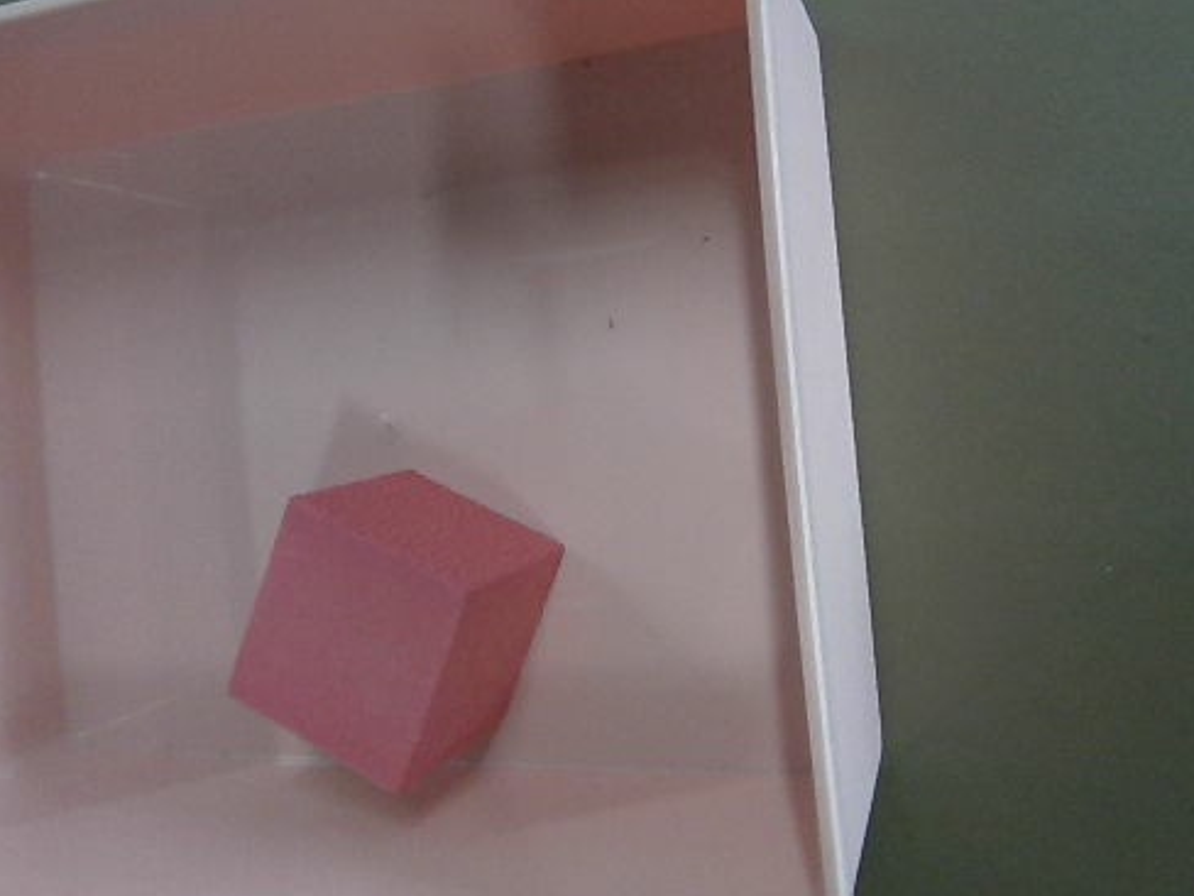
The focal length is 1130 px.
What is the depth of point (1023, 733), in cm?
31.8
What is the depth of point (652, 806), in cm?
32.6
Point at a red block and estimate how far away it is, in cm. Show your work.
Pixel: (400, 605)
Endpoints: (342, 759), (442, 485)
Size in the image = sqrt((442 - 342)^2 + (759 - 485)^2) = 292 px
Physical size ≈ 8.7 cm
Distance = focal length * physical size / size in the image = 1130 * 8.7 / 292 = 33.7 cm
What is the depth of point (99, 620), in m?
0.416
